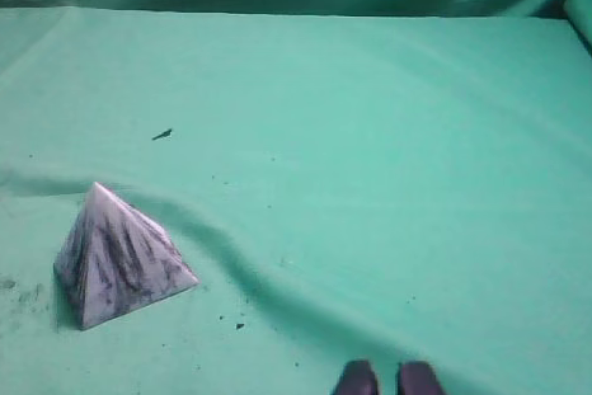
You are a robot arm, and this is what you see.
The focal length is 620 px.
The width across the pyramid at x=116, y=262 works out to 2.5 in.
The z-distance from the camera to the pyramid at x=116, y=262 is 12.5 in.
